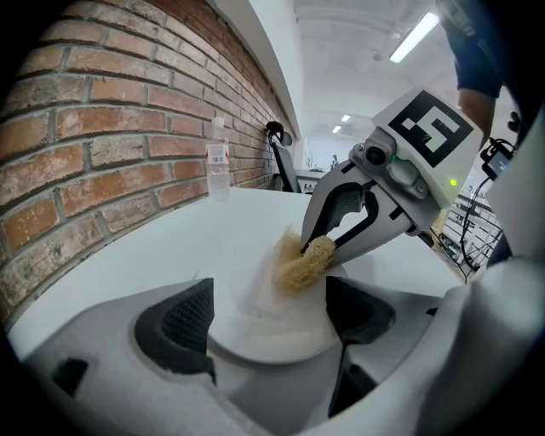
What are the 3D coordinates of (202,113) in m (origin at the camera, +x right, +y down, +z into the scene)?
(-0.208, -0.309, 0.295)

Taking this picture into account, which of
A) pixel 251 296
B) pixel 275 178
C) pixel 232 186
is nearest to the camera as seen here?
pixel 251 296

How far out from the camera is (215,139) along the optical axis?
28.7 centimetres

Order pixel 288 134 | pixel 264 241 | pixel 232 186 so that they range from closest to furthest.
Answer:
pixel 264 241, pixel 232 186, pixel 288 134

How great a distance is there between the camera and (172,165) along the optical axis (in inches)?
10.04

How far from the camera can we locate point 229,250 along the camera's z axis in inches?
6.64

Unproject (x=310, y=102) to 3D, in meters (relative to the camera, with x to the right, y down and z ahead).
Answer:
(0.799, -2.409, 2.121)

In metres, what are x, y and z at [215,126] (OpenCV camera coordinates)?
(-0.144, -0.234, 0.276)

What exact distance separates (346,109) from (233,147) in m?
2.969

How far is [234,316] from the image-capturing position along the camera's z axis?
0.287 feet

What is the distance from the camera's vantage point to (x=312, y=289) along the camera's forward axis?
0.115 m

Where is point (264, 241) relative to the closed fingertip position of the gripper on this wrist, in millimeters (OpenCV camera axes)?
(-20, -17, 82)

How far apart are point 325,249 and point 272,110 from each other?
118.6cm

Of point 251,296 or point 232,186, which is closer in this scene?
point 251,296

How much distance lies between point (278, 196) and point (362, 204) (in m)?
0.309

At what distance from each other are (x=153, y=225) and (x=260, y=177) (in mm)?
724

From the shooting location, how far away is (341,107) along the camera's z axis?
6.563ft

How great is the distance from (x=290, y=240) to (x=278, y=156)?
0.647 m

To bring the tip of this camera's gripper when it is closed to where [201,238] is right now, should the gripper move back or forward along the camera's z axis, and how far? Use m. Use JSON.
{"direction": "forward", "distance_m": 0.081}

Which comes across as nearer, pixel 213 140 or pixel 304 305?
pixel 304 305

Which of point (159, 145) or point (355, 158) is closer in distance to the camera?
point (355, 158)

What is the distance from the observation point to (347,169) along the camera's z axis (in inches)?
4.83

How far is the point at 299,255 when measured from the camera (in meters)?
0.132

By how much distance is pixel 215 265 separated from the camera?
14.2cm

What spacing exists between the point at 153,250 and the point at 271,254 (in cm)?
17.5

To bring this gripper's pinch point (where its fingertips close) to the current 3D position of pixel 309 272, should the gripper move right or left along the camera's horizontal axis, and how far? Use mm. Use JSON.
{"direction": "right", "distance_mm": 25}

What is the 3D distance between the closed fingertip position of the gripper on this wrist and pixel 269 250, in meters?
0.063
